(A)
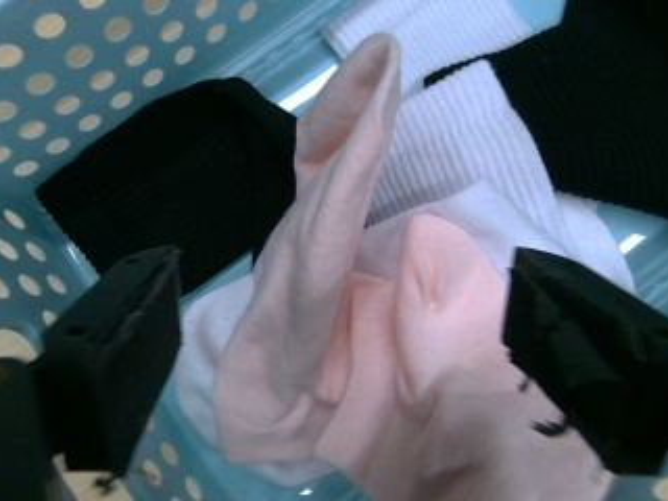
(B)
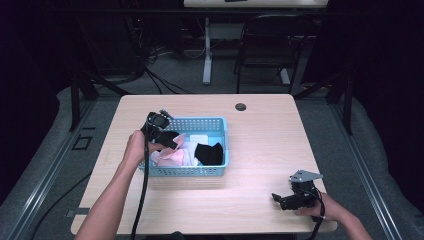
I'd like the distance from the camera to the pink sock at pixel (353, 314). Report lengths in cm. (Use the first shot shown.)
~15.6cm.
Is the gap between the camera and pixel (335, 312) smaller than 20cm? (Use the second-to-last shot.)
Yes.
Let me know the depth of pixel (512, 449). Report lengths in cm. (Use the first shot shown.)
~13.0cm.
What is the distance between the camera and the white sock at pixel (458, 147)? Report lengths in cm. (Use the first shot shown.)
~16.9cm.
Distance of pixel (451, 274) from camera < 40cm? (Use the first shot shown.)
Yes.
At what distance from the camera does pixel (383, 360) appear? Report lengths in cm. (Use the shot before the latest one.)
~15.1cm.
